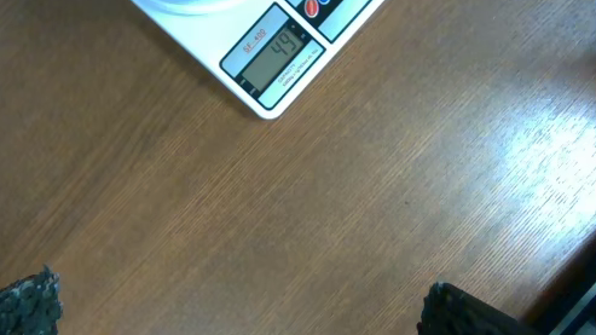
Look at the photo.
Input: From the wrist camera view, is the display on the gripper's left side? (yes/no)
Output: no
Input: What is the lateral distance, with direction, from the gripper tips to the white scale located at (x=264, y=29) (cm)?
Output: right 1.3
